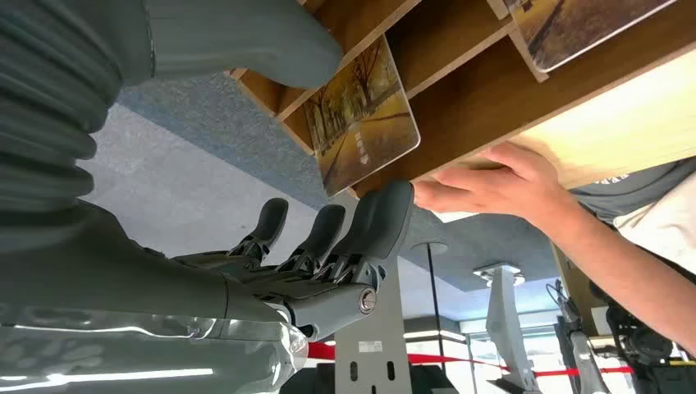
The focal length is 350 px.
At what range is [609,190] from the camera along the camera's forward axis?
0.641m

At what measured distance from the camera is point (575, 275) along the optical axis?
1.361 metres

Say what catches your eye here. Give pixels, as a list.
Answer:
- card (362,119)

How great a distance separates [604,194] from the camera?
650mm
